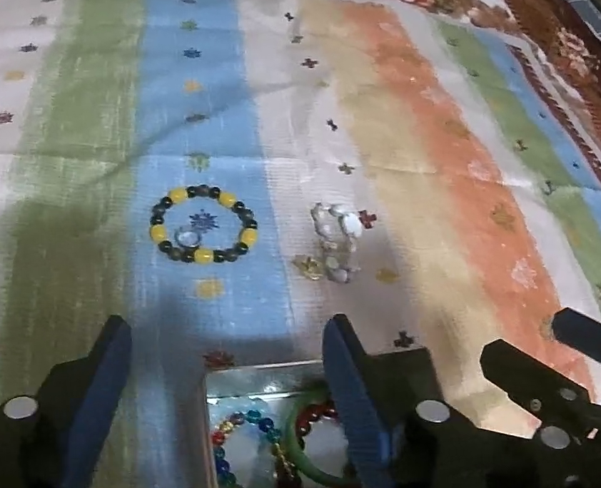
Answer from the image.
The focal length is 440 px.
3D dist the spot at pixel (258, 10) to the spot at pixel (141, 228) (inches) ... 15.5
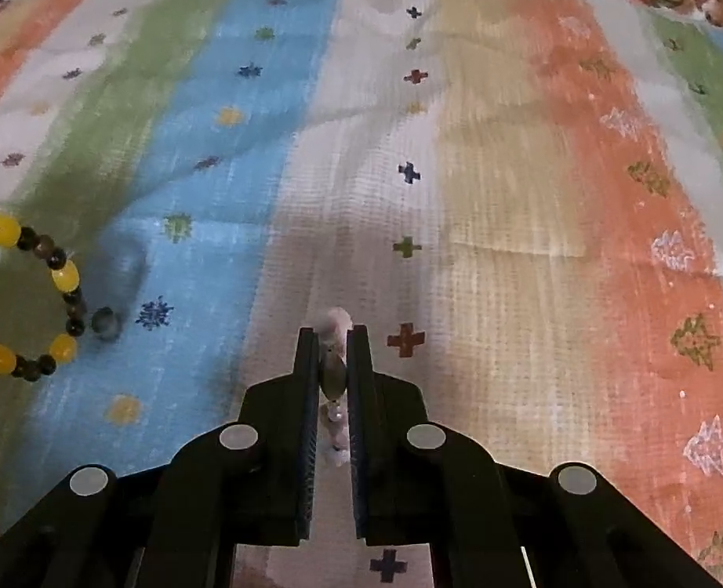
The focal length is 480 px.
3D dist the spot at pixel (558, 413) to the spot at pixel (252, 354) (inches) ... 6.4
